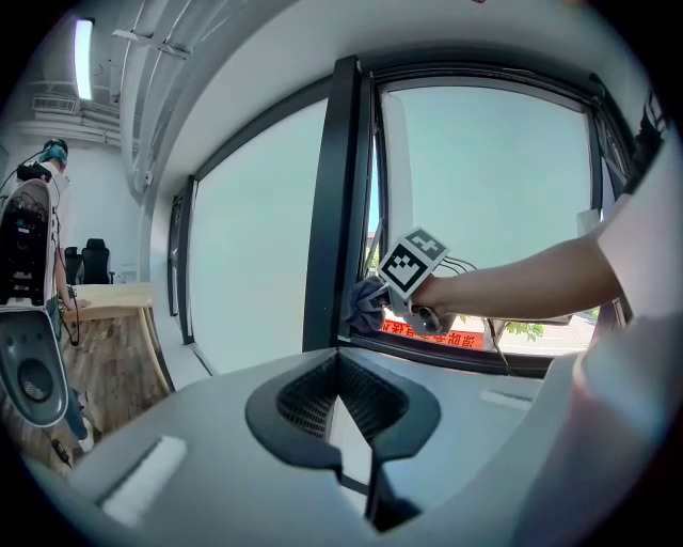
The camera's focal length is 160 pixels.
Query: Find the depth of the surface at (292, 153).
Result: about 57.3 centimetres
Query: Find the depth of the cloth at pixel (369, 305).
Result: about 30.0 centimetres
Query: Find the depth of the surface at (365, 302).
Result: about 30.8 centimetres
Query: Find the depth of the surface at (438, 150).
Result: about 38.6 centimetres
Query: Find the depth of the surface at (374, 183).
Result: about 48.9 centimetres
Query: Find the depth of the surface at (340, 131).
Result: about 30.6 centimetres
